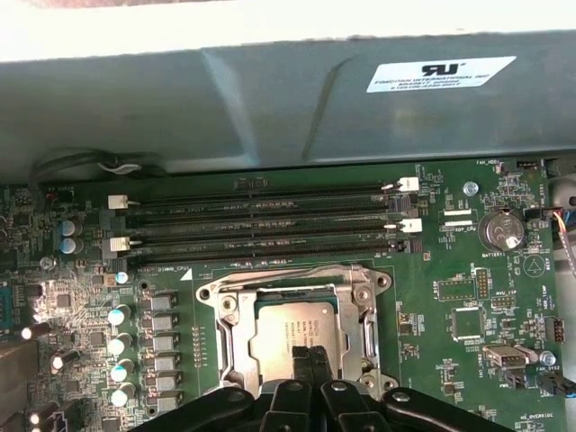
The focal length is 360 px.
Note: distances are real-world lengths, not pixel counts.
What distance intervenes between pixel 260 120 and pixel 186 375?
142mm

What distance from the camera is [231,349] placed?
0.182m

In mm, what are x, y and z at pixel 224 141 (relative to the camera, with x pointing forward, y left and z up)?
(142, 25, 31)

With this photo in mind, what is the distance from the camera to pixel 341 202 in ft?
0.614

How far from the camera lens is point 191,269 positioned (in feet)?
0.613

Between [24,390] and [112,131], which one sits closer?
[112,131]

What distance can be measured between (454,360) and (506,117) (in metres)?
0.130

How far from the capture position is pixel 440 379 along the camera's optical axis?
0.189m

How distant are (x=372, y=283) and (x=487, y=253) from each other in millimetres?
67

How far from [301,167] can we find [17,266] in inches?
6.24

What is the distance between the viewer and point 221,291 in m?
0.185

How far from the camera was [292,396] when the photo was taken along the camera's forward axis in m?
0.103

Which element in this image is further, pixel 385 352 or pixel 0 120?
pixel 385 352

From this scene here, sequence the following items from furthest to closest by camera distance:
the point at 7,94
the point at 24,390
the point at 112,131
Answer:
the point at 24,390, the point at 112,131, the point at 7,94

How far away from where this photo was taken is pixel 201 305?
0.186 m

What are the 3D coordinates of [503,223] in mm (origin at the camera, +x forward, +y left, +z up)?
(185, -113, -2)

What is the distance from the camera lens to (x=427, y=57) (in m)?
0.073
